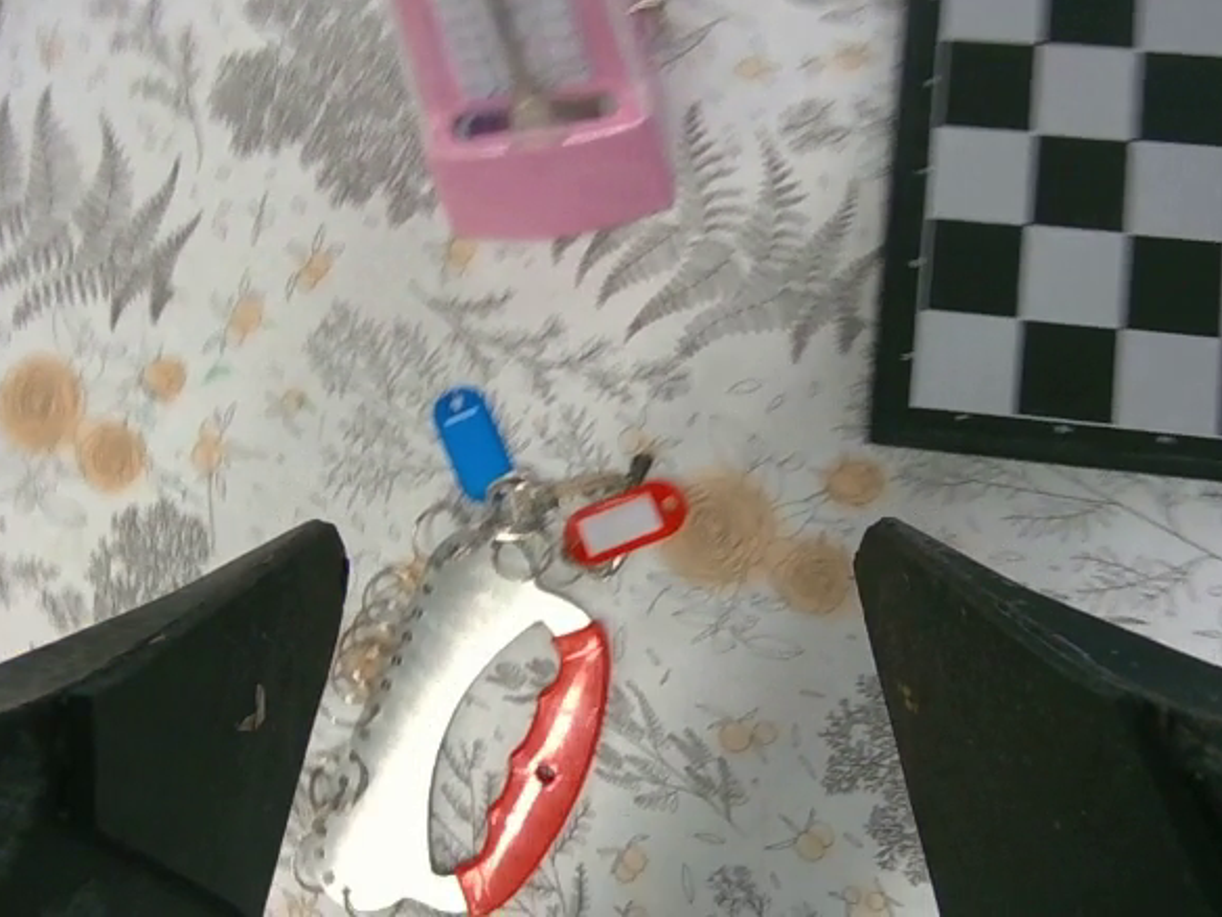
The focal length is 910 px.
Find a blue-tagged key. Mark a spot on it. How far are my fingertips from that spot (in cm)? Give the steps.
Where the fingertips would meet: at (600, 536), depth ≈ 14.9 cm
Blue-tagged key: at (463, 419), depth ≈ 36.2 cm
Forward = object depth - fingertip depth = 36.2 - 14.9 = 21.3 cm
Right of the fingertips ≈ -5.6 cm
Down from the fingertips ≈ -2.0 cm
Total distance = sqrt(forward^2 + right^2 + down^2) = sqrt(21.3^2 + (-5.6)^2 + (-2.0)^2) = 22.1 cm
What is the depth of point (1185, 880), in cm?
6.6
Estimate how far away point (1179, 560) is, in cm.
33.4
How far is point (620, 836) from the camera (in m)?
0.342
